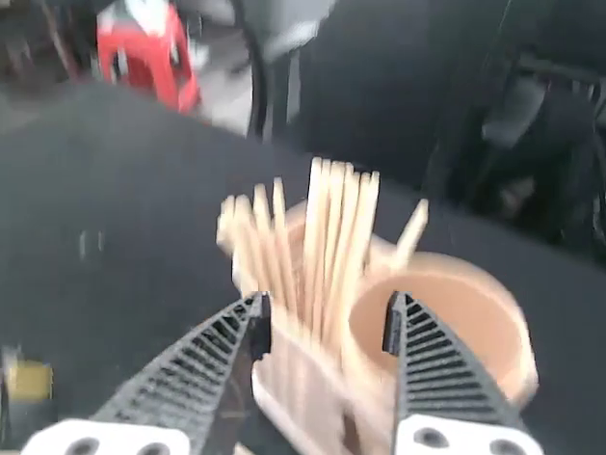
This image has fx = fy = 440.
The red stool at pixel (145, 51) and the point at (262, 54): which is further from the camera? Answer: red stool at pixel (145, 51)
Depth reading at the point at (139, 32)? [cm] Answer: 144.6
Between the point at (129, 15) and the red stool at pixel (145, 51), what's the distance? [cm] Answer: 17.5
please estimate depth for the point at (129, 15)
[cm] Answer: 152.2
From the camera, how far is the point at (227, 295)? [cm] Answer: 39.1
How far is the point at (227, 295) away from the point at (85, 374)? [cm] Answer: 12.5
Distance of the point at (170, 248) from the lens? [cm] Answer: 42.4
